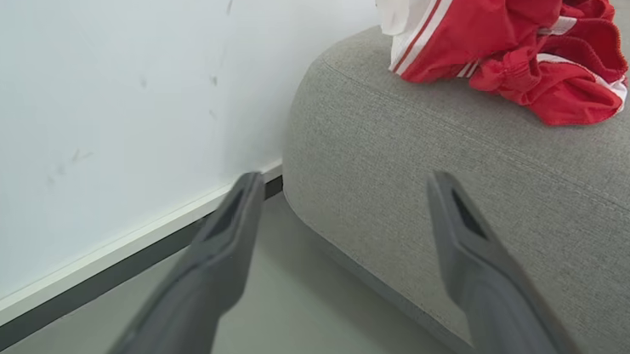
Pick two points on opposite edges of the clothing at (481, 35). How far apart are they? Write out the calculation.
Physical size ≈ 20.8 cm
Edges: (391, 57), (610, 5)
Apparent size = sqrt((610 - 391)^2 + (57 - 5)^2) = 225 px
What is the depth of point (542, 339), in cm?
7.2
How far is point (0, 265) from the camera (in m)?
0.428
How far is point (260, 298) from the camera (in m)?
0.574
